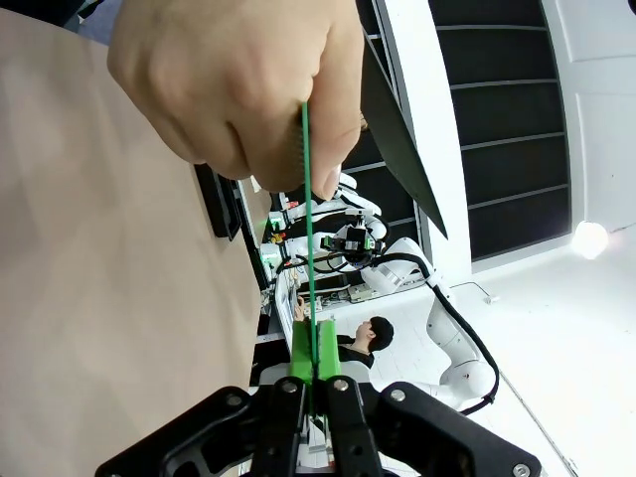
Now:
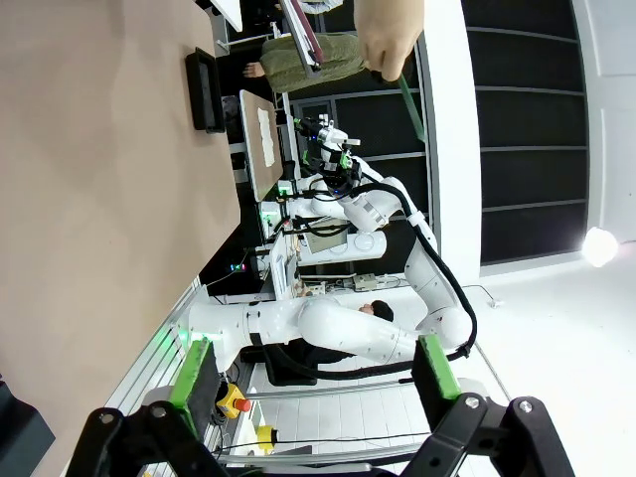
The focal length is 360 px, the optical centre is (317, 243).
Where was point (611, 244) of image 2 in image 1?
[601, 237]
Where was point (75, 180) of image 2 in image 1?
[153, 403]
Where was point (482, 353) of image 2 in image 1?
hidden
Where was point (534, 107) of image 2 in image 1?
[509, 100]
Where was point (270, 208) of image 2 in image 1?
[270, 250]
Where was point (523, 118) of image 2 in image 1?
[499, 112]
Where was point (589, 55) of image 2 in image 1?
[560, 41]
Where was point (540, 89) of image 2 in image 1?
[513, 81]
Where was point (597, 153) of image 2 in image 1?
[576, 138]
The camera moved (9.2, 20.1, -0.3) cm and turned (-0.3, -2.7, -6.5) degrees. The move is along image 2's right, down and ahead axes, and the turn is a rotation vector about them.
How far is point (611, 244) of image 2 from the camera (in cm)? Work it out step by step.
In image 1: (601, 237)
Lens distortion: too large to triangulate
Depth by eye ≈ 225.8 cm
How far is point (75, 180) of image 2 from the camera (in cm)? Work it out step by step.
In image 1: (153, 403)
Lens distortion: too large to triangulate
Depth by eye ≈ 31.3 cm
